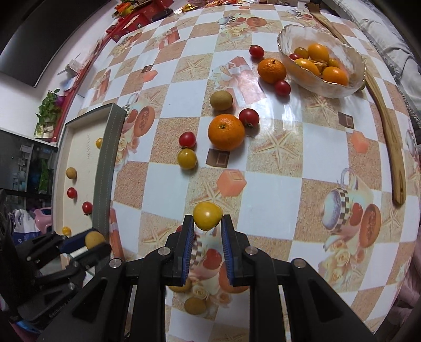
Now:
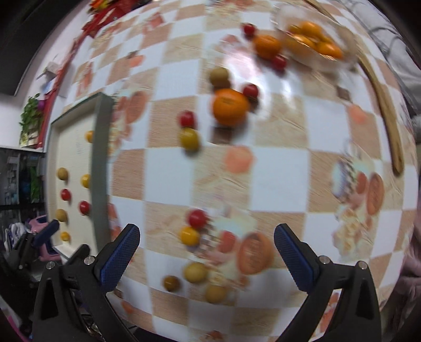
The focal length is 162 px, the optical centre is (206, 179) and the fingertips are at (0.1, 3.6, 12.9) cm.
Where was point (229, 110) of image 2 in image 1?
[224, 135]
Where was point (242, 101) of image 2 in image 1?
[237, 126]
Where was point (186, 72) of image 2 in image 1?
[193, 92]
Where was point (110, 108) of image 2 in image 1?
[120, 119]
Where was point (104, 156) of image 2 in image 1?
[111, 164]
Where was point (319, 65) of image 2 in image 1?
[321, 91]
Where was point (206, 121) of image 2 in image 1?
[205, 143]
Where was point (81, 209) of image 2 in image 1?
[85, 209]
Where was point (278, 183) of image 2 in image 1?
[267, 209]
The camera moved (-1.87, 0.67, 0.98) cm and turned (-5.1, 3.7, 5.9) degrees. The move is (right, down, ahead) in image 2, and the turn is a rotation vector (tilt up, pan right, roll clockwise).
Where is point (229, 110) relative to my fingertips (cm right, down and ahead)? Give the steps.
In image 1: (224, 135)
Lens distortion: small
With the camera's turn undone = (224, 135) rotated by (5.1, -3.7, -5.9) degrees = (208, 118)
Parallax in x = 208 - 229 = -21 px
Pixels from centre = 208 - 206 = 2 px
Depth = (focal length · move right - pixels from centre · move ahead) / parallax = (162 · (-1.87) - 2 · 0.98) / (-21) = (-302.94 - 1.96) / (-21) = -304.9 / (-21) = 14.5 cm
Right of the camera ≈ 2.2 cm
Down from the camera ≈ -6.7 cm
From the fingertips = (right, down, depth) - fingertips = (2.2, -6.7, 14.5) - (0.1, 3.6, 12.9) = (2.1, -10.3, 1.6) cm
Between the fingers? no
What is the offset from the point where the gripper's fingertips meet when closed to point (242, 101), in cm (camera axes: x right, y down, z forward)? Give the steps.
In image 1: (237, 126)
Lens distortion: too large to triangulate
Depth ≈ 13.8 cm
Right of the camera ≈ 3.4 cm
Down from the camera ≈ -7.4 cm
From the fingertips = (right, down, depth) - fingertips = (3.4, -7.4, 13.8) - (0.1, 3.6, 12.9) = (3.3, -11.0, 0.9) cm
Between the fingers? no
